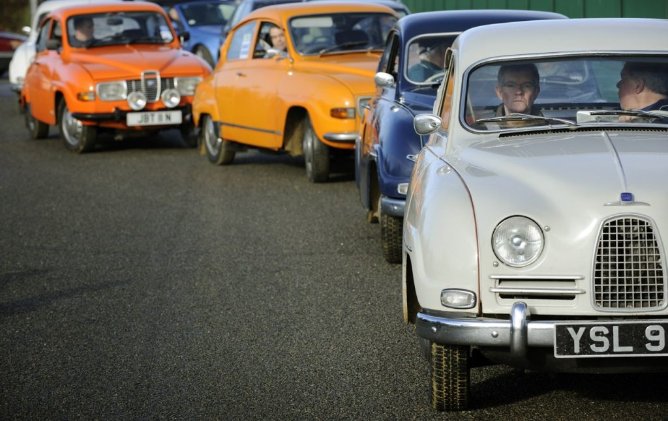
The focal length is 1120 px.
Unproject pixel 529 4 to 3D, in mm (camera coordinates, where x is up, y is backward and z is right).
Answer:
(2679, -14633, 2543)

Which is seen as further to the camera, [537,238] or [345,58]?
[345,58]

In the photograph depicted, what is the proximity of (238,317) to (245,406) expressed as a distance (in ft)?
5.31

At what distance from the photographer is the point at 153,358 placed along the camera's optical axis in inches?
223

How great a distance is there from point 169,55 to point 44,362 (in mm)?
9996

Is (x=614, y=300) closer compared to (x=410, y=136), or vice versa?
(x=614, y=300)

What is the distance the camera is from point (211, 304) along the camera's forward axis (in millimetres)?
6781

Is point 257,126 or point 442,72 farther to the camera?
point 257,126

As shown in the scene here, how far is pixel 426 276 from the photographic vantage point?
4594 mm

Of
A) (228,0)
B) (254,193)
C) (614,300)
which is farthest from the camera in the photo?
(228,0)

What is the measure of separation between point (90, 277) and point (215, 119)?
568cm

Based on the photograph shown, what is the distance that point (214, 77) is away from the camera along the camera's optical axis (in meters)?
13.4

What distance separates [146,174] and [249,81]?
1683 millimetres

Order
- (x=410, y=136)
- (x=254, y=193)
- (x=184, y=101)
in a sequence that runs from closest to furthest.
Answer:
(x=410, y=136)
(x=254, y=193)
(x=184, y=101)

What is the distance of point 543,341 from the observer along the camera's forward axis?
168 inches

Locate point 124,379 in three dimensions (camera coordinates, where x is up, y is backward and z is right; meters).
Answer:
(-0.80, -5.34, -0.99)

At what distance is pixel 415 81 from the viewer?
28.8 ft

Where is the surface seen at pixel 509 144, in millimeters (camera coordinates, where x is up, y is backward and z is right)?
(303, -5145, 801)

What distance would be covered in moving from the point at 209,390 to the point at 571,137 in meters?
2.01

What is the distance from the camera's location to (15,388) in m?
5.27

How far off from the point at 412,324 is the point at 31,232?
5.14m

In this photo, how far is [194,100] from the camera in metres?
13.9

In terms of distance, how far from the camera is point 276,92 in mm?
11836
